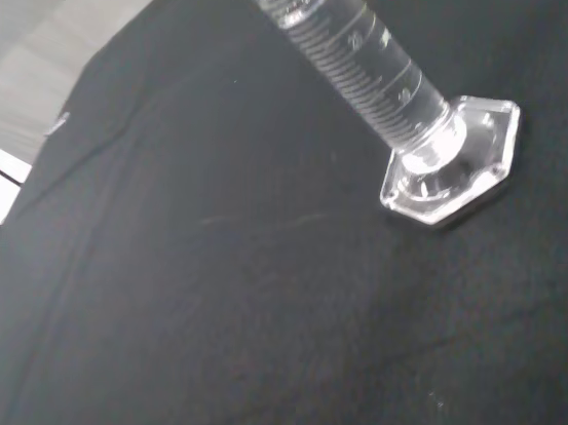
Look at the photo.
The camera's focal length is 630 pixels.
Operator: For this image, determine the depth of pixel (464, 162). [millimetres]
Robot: 233 millimetres, roughly.
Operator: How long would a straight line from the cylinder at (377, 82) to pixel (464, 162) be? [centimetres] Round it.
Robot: Roughly 5 centimetres.
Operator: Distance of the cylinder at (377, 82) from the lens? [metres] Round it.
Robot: Estimated at 0.21 metres.
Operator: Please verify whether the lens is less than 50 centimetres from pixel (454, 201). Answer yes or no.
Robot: Yes
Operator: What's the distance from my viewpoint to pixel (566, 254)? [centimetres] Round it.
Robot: It's 19 centimetres away.
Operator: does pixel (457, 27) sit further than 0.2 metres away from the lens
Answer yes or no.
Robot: Yes
